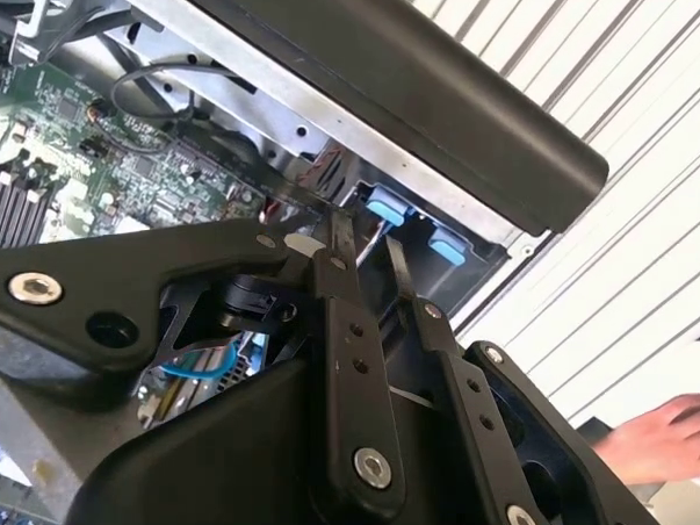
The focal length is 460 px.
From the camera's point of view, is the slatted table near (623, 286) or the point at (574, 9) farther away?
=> The slatted table near (623, 286)
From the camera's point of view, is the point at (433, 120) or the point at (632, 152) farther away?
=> The point at (632, 152)
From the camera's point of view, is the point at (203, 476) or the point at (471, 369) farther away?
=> The point at (471, 369)
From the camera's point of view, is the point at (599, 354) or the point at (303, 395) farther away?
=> The point at (599, 354)
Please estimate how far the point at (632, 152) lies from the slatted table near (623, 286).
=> 11.3 cm
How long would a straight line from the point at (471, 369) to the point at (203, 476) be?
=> 6.3 cm
